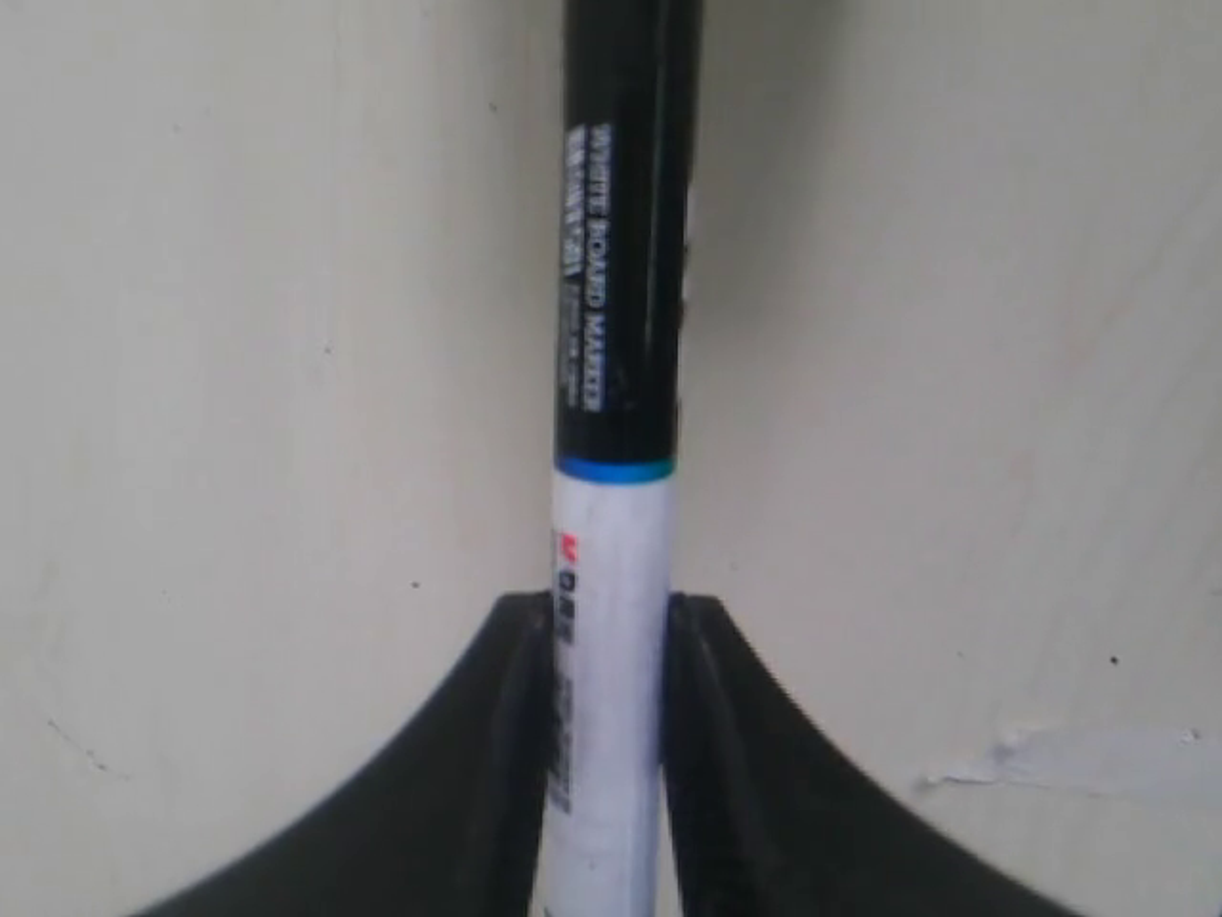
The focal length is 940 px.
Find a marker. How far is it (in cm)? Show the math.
Pixel: (631, 48)
Endpoints: (553, 456), (674, 459)
Size in pixels = √((674 − 553)² + (459 − 456)²) = 121 px
True size ≈ 1.3 cm
Depth = focal length × true size ÷ size in pixels = 940 × 1.3 ÷ 121 = 10.1 cm
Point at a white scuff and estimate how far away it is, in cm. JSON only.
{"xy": [1142, 765], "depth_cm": 19.6}
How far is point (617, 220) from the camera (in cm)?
9.6
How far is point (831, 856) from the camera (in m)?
0.07
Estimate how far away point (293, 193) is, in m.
0.16
